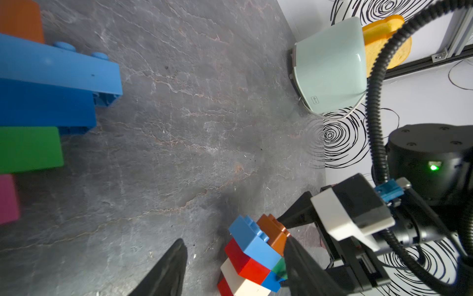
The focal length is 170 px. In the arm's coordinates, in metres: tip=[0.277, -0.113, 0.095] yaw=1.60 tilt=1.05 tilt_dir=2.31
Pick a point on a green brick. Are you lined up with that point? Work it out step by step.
Green brick: at (38, 143)
Where the gripper would land if lowered vertically: (157, 218)
Error right in the picture ~ -0.076 m
Error up in the picture ~ 0.051 m
Picture right, in the arm's axes = (cos(yaw), sin(yaw)) = (cos(1.60), sin(1.60)) = (-0.029, 1.000)
Picture up, in the arm's axes = (-sin(yaw), cos(yaw)) = (-1.000, -0.029)
Move = error right * picture right + error up * picture up = -0.076 * (-0.029, 1.000) + 0.051 * (-1.000, -0.029) = (-0.049, -0.077) m
Goal = tip + move = (0.277, -0.113) + (-0.049, -0.077) = (0.228, -0.190) m
Length of the move = sqrt((-0.049)**2 + (-0.077)**2) = 0.091 m
Lined up (within 0.02 m)? 0.091 >= 0.02, so no
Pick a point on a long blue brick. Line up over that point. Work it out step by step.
Long blue brick: at (59, 100)
Where the gripper would land if lowered vertically: (157, 218)
Error right in the picture ~ -0.070 m
Error up in the picture ~ 0.072 m
Picture right, in the arm's axes = (cos(yaw), sin(yaw)) = (cos(1.60), sin(1.60)) = (-0.029, 1.000)
Picture up, in the arm's axes = (-sin(yaw), cos(yaw)) = (-1.000, -0.029)
Move = error right * picture right + error up * picture up = -0.070 * (-0.029, 1.000) + 0.072 * (-1.000, -0.029) = (-0.070, -0.072) m
Goal = tip + move = (0.277, -0.113) + (-0.070, -0.072) = (0.207, -0.185) m
Length of the move = sqrt((-0.070)**2 + (-0.072)**2) = 0.100 m
Lined up before the move (within 0.02 m)? 0.100 >= 0.02, so no
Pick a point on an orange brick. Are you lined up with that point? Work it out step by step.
Orange brick: at (270, 225)
Where the gripper would land if lowered vertically: (157, 218)
Error right in the picture ~ 0.103 m
Error up in the picture ~ -0.018 m
Picture right, in the arm's axes = (cos(yaw), sin(yaw)) = (cos(1.60), sin(1.60)) = (-0.029, 1.000)
Picture up, in the arm's axes = (-sin(yaw), cos(yaw)) = (-1.000, -0.029)
Move = error right * picture right + error up * picture up = 0.103 * (-0.029, 1.000) + (-0.018) * (-1.000, -0.029) = (0.015, 0.104) m
Goal = tip + move = (0.277, -0.113) + (0.015, 0.104) = (0.292, -0.009) m
Length of the move = sqrt(0.015**2 + 0.104**2) = 0.105 m
Lined up (within 0.02 m)? 0.105 >= 0.02, so no
